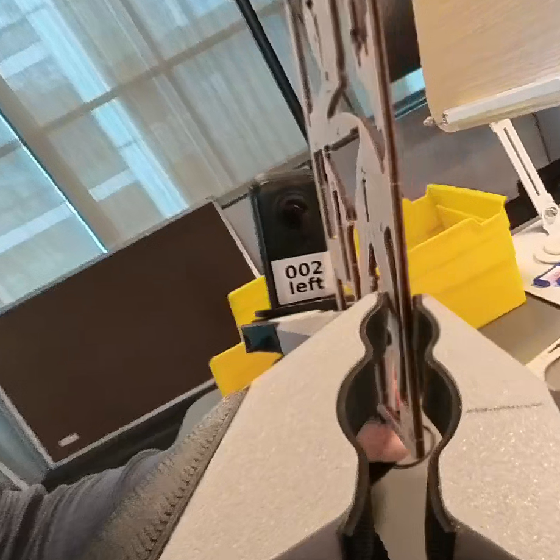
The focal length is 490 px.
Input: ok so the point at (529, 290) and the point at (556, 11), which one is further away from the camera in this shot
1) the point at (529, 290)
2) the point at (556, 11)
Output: 1
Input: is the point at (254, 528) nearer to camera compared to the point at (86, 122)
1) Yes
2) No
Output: 1
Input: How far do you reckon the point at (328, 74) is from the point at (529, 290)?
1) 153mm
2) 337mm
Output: 2
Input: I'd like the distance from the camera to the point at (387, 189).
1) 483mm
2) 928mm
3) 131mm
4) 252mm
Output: 3
